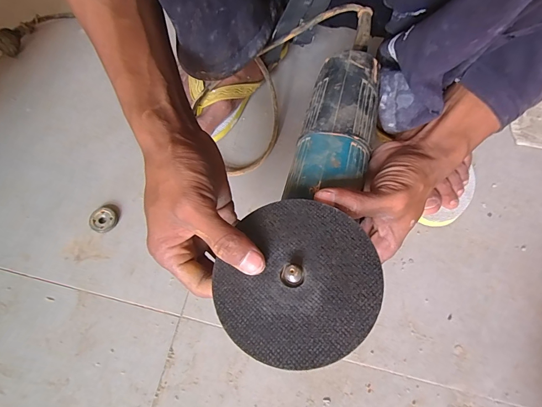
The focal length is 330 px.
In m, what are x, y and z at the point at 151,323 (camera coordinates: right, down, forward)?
(-0.125, 0.124, 0.337)

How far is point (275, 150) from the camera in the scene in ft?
1.402

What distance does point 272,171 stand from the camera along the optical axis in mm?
420

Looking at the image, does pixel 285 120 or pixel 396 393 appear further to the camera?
pixel 285 120

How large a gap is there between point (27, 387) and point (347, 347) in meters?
0.318

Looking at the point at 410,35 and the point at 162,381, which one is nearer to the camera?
the point at 410,35

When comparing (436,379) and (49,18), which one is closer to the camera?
(436,379)

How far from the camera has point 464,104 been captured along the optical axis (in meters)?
0.267

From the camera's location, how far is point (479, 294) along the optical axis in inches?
14.68

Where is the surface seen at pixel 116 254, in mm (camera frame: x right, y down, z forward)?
(-174, 57, 362)

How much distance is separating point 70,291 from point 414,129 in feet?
1.224

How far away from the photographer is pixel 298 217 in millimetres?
226

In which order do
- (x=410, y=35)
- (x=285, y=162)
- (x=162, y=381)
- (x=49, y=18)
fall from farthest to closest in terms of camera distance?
(x=49, y=18)
(x=285, y=162)
(x=162, y=381)
(x=410, y=35)

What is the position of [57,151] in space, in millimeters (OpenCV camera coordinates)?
(-277, -68, 414)

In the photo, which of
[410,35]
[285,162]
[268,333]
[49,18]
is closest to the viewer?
[268,333]

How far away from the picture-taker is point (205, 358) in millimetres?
328

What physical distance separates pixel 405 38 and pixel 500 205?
282mm

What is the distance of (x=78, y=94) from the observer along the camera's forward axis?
44.9 centimetres

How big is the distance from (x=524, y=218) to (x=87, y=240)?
511mm

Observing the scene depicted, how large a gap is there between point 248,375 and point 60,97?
0.435 meters

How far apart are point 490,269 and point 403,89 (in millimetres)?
234

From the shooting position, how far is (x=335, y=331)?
191 millimetres

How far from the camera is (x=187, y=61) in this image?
0.305 meters
